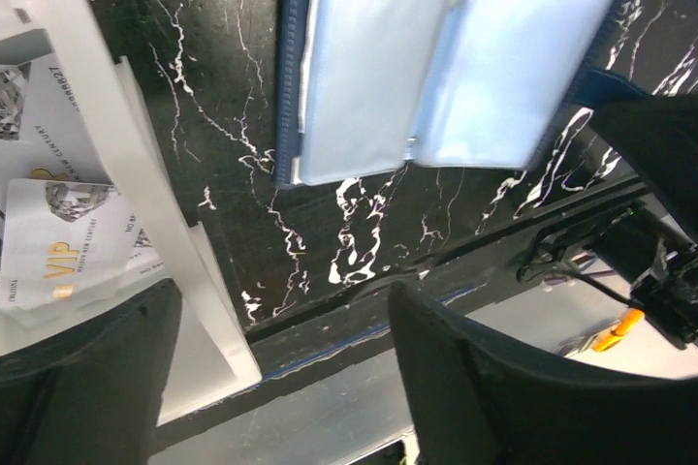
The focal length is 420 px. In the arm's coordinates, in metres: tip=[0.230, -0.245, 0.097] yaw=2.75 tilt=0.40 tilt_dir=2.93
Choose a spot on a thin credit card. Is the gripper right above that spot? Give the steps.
Thin credit card: at (72, 228)
Spot straight below the gripper: (220, 162)
Gap right in the picture ≈ -0.070 m
Gap up in the picture ≈ -0.007 m
Picture right, in the arm's axes = (cos(yaw), sin(yaw)) = (cos(2.75), sin(2.75)) = (-0.924, 0.382)
Picture up, in the arm's axes = (-sin(yaw), cos(yaw)) = (-0.382, -0.924)
Move = gap right × picture right + gap up × picture up = -0.070 × (-0.924, 0.382) + (-0.007) × (-0.382, -0.924) = (0.067, -0.020) m
New position = tip + move = (0.230, -0.245) + (0.067, -0.020) = (0.297, -0.265) m
Distance to move = √(0.067² + (-0.020)²) = 0.070 m
Lined up (within 0.02 m)? 0.070 ≥ 0.02, so no
